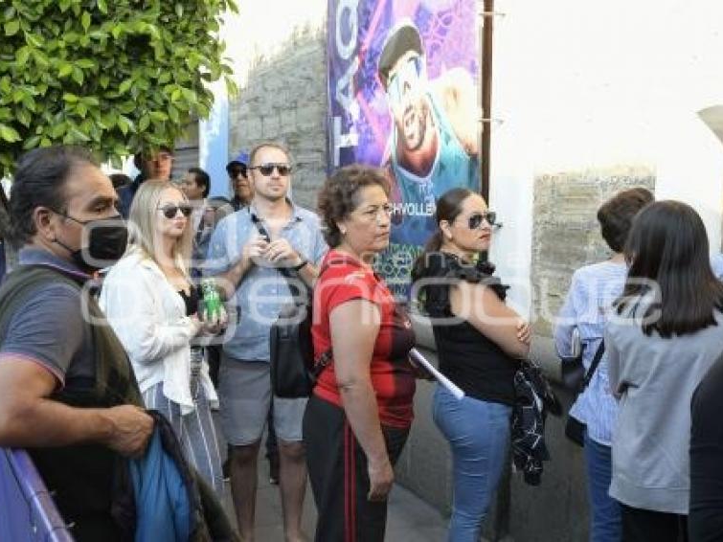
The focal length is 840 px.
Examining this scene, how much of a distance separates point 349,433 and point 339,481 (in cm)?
18

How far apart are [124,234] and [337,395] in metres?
1.01

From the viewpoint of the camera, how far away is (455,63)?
525cm

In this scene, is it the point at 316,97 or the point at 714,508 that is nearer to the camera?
the point at 714,508

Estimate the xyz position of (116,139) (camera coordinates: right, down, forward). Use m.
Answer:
(-1.26, -0.68, 4.29)

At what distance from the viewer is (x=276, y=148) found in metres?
4.53

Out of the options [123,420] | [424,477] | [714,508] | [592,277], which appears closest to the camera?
[714,508]

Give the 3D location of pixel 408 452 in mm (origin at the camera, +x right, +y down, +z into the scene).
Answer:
(316, 1221, 5649)

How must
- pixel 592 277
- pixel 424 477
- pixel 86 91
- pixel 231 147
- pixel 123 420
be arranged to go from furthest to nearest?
pixel 231 147 → pixel 424 477 → pixel 86 91 → pixel 592 277 → pixel 123 420

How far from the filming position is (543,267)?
15.2ft

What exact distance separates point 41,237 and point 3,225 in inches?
98.5

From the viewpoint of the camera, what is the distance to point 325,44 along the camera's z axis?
7.62 meters

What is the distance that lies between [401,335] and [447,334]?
0.46 metres

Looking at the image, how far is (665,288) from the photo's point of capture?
8.72 ft

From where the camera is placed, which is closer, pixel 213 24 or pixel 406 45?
pixel 213 24

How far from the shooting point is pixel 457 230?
11.8 ft

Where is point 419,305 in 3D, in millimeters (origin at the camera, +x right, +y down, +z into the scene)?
(269, 161, 3875)

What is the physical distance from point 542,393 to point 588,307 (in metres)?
0.40

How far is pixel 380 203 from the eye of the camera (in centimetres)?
323

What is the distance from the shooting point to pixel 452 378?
11.6 feet

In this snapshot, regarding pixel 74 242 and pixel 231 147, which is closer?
pixel 74 242

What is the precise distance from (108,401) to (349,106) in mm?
5104

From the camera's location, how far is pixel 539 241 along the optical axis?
4645mm
